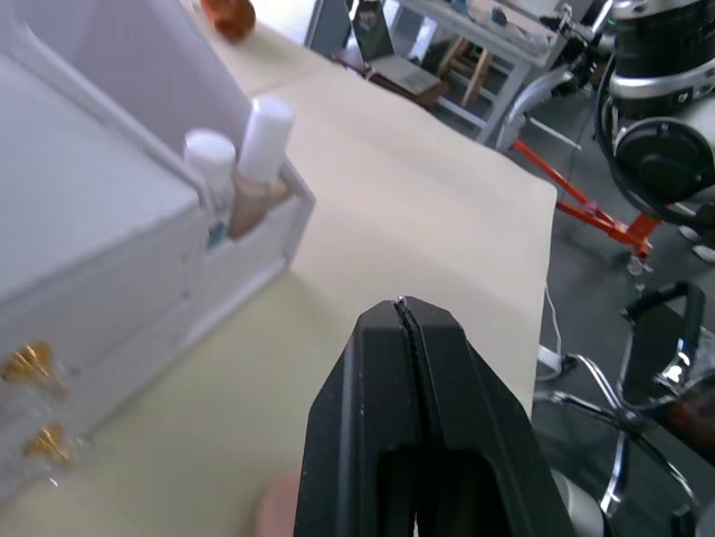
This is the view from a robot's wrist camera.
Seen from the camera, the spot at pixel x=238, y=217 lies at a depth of 25 cm.
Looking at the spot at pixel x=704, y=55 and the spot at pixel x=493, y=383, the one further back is the spot at pixel x=704, y=55.
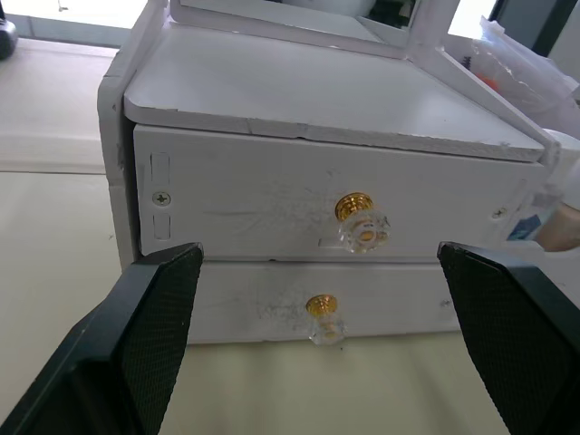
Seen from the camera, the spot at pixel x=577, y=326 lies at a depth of 6 cm.
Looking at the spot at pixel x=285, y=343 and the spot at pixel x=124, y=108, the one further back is the spot at pixel x=285, y=343.
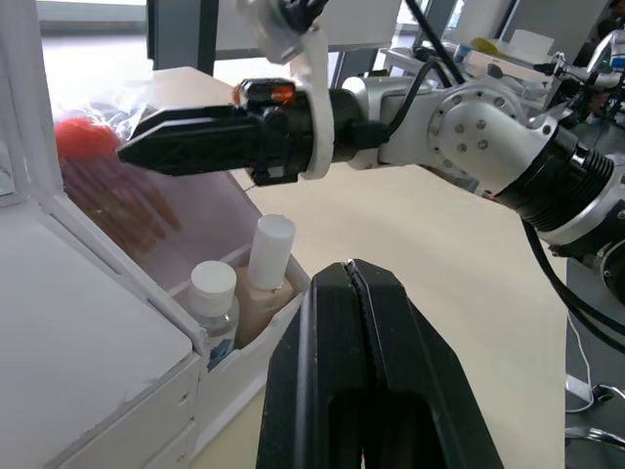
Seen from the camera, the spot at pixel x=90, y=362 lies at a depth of 14 cm.
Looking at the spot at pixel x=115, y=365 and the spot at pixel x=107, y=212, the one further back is the spot at pixel x=107, y=212.
